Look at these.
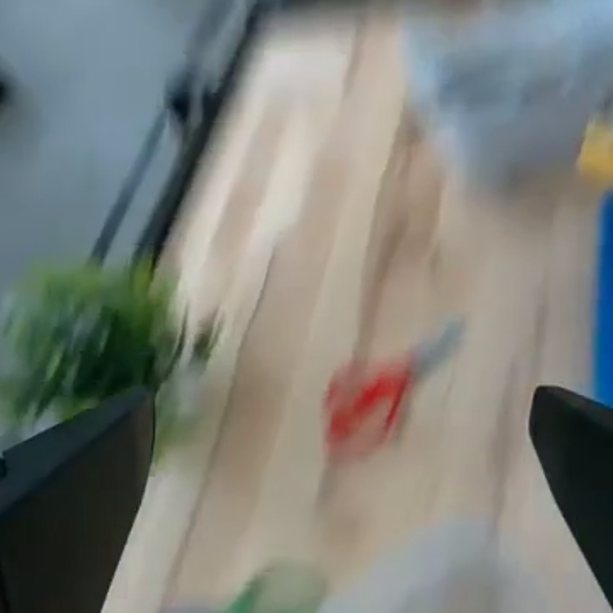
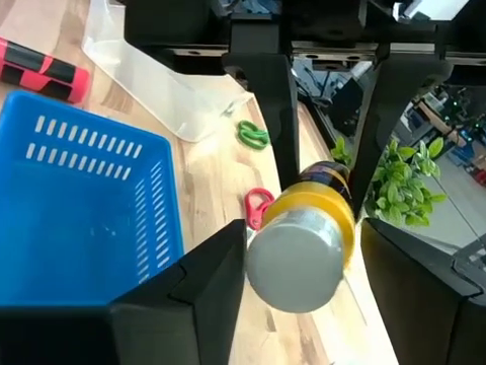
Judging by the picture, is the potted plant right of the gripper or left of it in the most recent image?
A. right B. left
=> A. right
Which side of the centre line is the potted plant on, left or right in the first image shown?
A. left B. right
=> A. left
